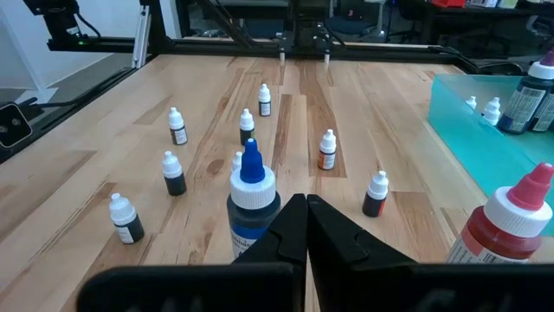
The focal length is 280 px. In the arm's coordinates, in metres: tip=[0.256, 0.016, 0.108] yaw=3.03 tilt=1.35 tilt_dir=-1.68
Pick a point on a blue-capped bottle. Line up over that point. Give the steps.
Blue-capped bottle: at (254, 198)
Spot straight below the gripper: below the image
Offset right in the image ≈ -0.027 m
Offset up in the image ≈ 0.043 m
Image right, in the arm's axes = (cos(yaw), sin(yaw)) = (cos(3.03), sin(3.03)) = (-0.994, 0.111)
Image up, in the arm's axes = (-sin(yaw), cos(yaw)) = (-0.111, -0.994)
Move = offset right × image right + offset up × image up = -0.027 × (-0.994, 0.111) + 0.043 × (-0.111, -0.994) = (0.022, -0.046) m
Goal = tip + move = (0.256, 0.016) + (0.022, -0.046) = (0.278, -0.030) m
Length of the move = √(0.022² + (-0.046)²) = 0.051 m
Lined up already (within 0.02 m)? 0.051 ≥ 0.02, so no
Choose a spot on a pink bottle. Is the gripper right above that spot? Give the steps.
Pink bottle: at (499, 239)
Spot straight below the gripper: below the image
Offset right in the image ≈ 0.111 m
Offset up in the image ≈ 0.025 m
Image right, in the arm's axes = (cos(yaw), sin(yaw)) = (cos(3.03), sin(3.03)) = (-0.994, 0.111)
Image up, in the arm's axes = (-sin(yaw), cos(yaw)) = (-0.111, -0.994)
Move = offset right × image right + offset up × image up = 0.111 × (-0.994, 0.111) + 0.025 × (-0.111, -0.994) = (-0.113, -0.013) m
Goal = tip + move = (0.256, 0.016) + (-0.113, -0.013) = (0.143, 0.003) m
Length of the move = √((-0.113)² + (-0.013)²) = 0.114 m
Lined up (within 0.02 m)? 0.114 ≥ 0.02, so no
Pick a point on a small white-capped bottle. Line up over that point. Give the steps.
Small white-capped bottle: at (327, 146)
Spot straight below the gripper: below the image
Offset right in the image ≈ 0.040 m
Offset up in the image ≈ 0.190 m
Image right, in the arm's axes = (cos(yaw), sin(yaw)) = (cos(3.03), sin(3.03)) = (-0.994, 0.111)
Image up, in the arm's axes = (-sin(yaw), cos(yaw)) = (-0.111, -0.994)
Move = offset right × image right + offset up × image up = 0.040 × (-0.994, 0.111) + 0.190 × (-0.111, -0.994) = (-0.061, -0.184) m
Goal = tip + move = (0.256, 0.016) + (-0.061, -0.184) = (0.195, -0.168) m
Length of the move = √((-0.061)² + (-0.184)²) = 0.194 m
Lined up already (within 0.02 m)? 0.194 ≥ 0.02, so no
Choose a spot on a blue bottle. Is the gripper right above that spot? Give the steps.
Blue bottle: at (533, 87)
Spot straight below the gripper: below the image
Offset right in the image ≈ 0.322 m
Offset up in the image ≈ 0.279 m
Image right, in the arm's axes = (cos(yaw), sin(yaw)) = (cos(3.03), sin(3.03)) = (-0.994, 0.111)
Image up, in the arm's axes = (-sin(yaw), cos(yaw)) = (-0.111, -0.994)
Move = offset right × image right + offset up × image up = 0.322 × (-0.994, 0.111) + 0.279 × (-0.111, -0.994) = (-0.351, -0.242) m
Goal = tip + move = (0.256, 0.016) + (-0.351, -0.242) = (-0.095, -0.226) m
Length of the move = √((-0.351)² + (-0.242)²) = 0.426 m
Lined up (within 0.02 m)? 0.426 ≥ 0.02, so no
